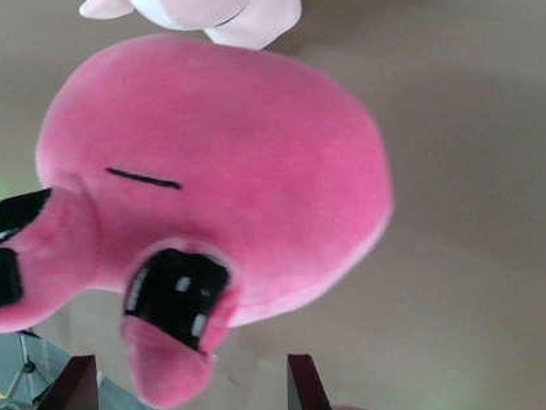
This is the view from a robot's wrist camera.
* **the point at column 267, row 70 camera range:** 0.241 metres
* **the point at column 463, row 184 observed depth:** 0.497 metres
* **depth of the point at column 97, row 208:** 0.206 metres
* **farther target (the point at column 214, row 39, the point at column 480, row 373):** the point at column 480, row 373
